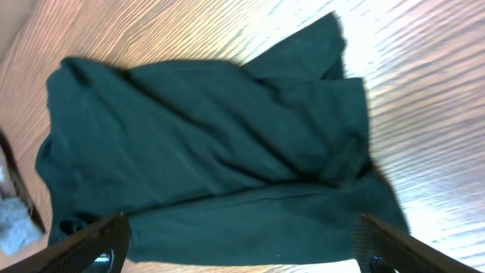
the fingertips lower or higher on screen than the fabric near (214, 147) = lower
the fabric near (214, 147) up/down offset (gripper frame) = down 7 centimeters
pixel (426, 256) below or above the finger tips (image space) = below
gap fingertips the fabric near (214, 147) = 22 centimeters
